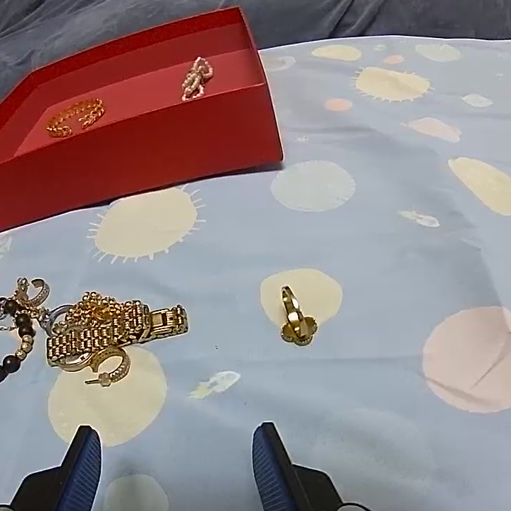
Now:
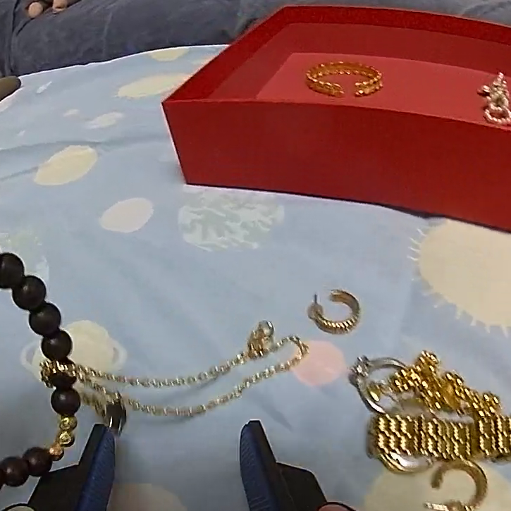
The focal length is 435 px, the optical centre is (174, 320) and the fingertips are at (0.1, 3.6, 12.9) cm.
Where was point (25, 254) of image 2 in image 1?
out of view
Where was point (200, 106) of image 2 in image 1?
out of view
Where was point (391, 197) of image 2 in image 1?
[99, 195]
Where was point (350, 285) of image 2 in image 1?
[47, 271]
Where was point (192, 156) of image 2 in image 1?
out of view
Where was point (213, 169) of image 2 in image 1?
out of view
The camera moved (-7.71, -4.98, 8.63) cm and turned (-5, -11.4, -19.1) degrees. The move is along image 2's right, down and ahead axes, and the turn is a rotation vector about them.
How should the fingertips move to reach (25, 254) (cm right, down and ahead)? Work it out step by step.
Match in image 1: out of view, so can't triangulate
Depth by eye ≈ 22.2 cm
Right of the camera ≈ -8.0 cm
Down from the camera ≈ -3.6 cm
From the fingertips = (right, down, depth) - fingertips = (-8.0, -3.6, 22.2) - (0.1, 3.6, 12.9) = (-8.1, -7.2, 9.3) cm
Would the fingertips close on that exact spot? no
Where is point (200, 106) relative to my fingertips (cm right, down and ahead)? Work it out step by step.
Match in image 1: out of view, so can't triangulate
Depth by eye ≈ 18.4 cm
Right of the camera ≈ 1.2 cm
Down from the camera ≈ -9.9 cm
From the fingertips = (right, down, depth) - fingertips = (1.2, -9.9, 18.4) - (0.1, 3.6, 12.9) = (1.1, -13.5, 5.5) cm
Would the fingertips close on that exact spot? no
